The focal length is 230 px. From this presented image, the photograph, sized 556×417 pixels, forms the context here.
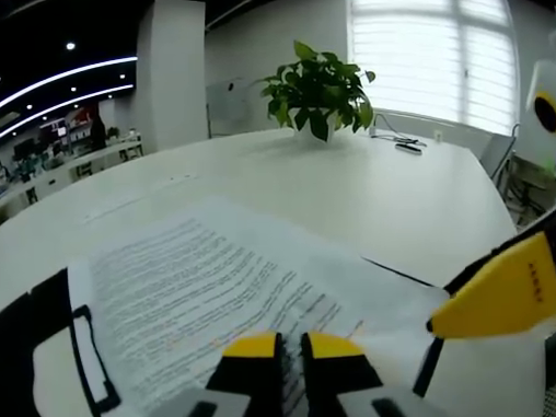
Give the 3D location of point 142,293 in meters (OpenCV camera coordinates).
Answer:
(-0.104, 0.062, 0.145)

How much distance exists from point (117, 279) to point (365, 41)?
2647 mm

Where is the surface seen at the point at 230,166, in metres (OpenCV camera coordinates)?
(-0.108, -0.095, 0.511)

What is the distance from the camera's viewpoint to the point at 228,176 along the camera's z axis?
442mm

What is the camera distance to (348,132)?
115.9 cm

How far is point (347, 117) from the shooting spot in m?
0.73

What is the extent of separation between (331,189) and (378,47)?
231.7 cm

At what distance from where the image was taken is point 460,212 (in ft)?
0.88

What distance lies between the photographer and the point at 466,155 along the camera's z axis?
0.84m

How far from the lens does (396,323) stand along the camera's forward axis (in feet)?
0.36

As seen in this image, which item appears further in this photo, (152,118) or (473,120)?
(152,118)

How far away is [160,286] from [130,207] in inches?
9.85

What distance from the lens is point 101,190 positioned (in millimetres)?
460

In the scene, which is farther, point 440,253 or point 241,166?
point 241,166

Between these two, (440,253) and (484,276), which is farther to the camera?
(440,253)

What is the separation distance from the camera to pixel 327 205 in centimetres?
29.6

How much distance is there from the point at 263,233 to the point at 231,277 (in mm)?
66
